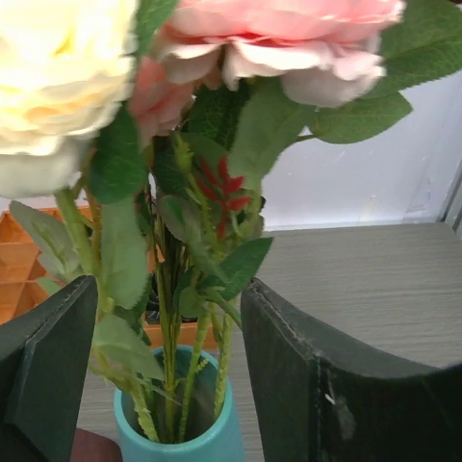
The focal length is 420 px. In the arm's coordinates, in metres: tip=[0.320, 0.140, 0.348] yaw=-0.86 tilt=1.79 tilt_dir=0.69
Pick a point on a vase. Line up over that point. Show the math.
Vase: at (217, 445)
Spot straight below the gripper: (190, 446)
Offset right in the picture ~ 0.015 m
Offset up in the picture ~ 0.005 m
Picture right, in the arm's axes = (cos(yaw), sin(yaw)) = (cos(-0.86), sin(-0.86)) = (0.652, -0.758)
Picture up, in the arm's axes = (-sin(yaw), cos(yaw)) = (0.758, 0.652)
Move = offset right * picture right + offset up * picture up = 0.015 * (0.652, -0.758) + 0.005 * (0.758, 0.652) = (0.014, -0.008) m
Target = tip + move = (0.320, 0.140) + (0.014, -0.008) = (0.334, 0.132) m
Length of the move = sqrt(0.014**2 + (-0.008)**2) = 0.016 m
Lined up before moving (within 0.02 m)? 0.016 < 0.02, so yes
